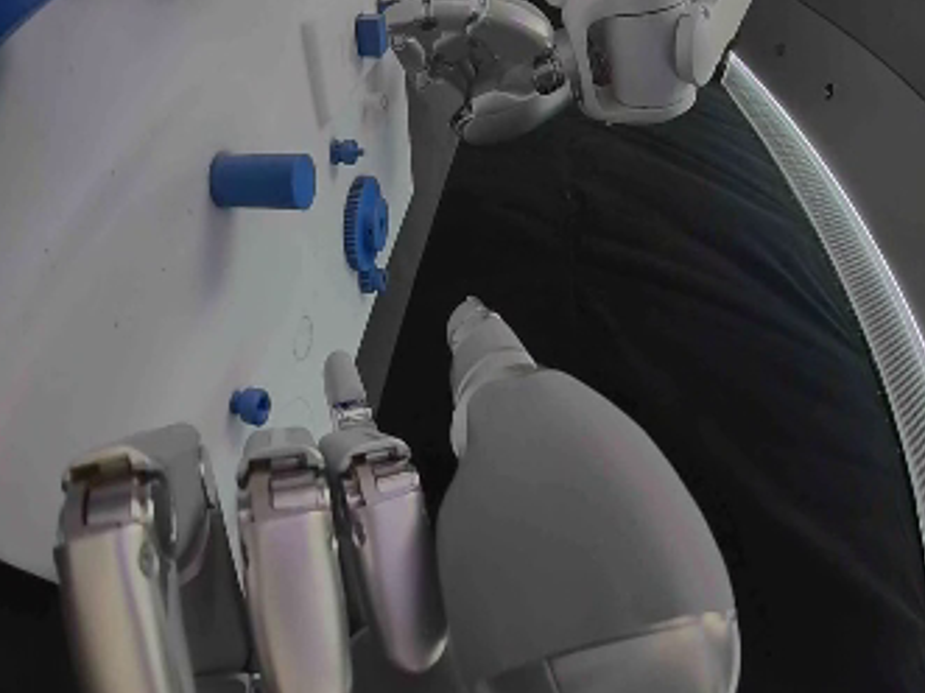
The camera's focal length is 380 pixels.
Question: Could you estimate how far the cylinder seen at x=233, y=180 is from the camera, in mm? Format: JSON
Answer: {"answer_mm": 111}

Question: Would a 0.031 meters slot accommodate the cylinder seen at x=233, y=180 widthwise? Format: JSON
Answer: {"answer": true}

